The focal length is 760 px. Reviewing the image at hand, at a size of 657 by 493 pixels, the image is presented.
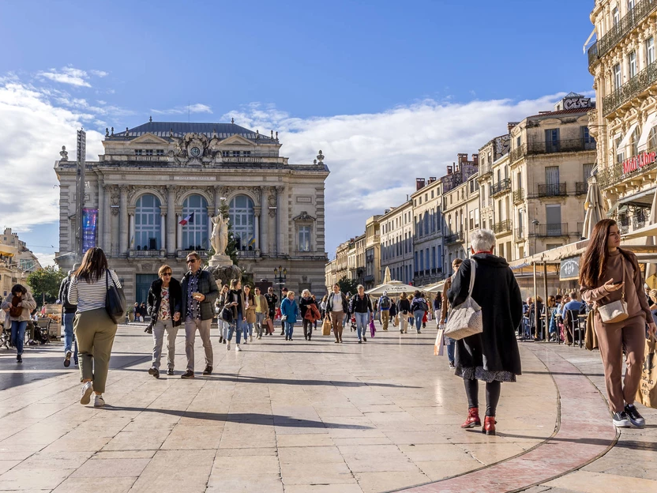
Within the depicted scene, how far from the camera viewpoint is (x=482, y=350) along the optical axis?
19.7 ft

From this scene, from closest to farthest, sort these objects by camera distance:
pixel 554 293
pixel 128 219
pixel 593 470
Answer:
pixel 593 470, pixel 554 293, pixel 128 219

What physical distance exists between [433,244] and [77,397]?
64340 mm

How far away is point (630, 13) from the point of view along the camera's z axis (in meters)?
27.2

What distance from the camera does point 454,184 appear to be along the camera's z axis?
230ft

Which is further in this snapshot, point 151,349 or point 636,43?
point 636,43

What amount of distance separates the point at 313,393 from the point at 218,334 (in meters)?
20.1

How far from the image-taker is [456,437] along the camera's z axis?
5.75m

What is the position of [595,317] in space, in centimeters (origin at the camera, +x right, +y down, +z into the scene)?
(218, 58, 632)

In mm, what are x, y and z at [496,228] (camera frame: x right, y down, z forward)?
(11429, -1214, 52386)

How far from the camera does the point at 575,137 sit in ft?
151

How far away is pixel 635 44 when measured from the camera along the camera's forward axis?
1070 inches

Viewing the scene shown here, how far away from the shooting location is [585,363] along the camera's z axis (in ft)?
41.6

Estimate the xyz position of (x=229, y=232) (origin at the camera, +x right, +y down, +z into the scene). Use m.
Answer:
(-8.32, -1.16, 63.07)

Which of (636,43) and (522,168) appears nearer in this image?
(636,43)

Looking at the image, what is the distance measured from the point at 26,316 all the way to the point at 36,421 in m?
7.90

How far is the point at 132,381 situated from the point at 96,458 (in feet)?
17.1

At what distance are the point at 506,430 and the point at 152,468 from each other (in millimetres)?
2879

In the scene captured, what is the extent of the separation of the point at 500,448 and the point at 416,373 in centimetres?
585

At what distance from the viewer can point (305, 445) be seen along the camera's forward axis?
539cm

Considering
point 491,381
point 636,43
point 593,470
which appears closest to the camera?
point 593,470

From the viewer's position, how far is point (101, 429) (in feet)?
20.0
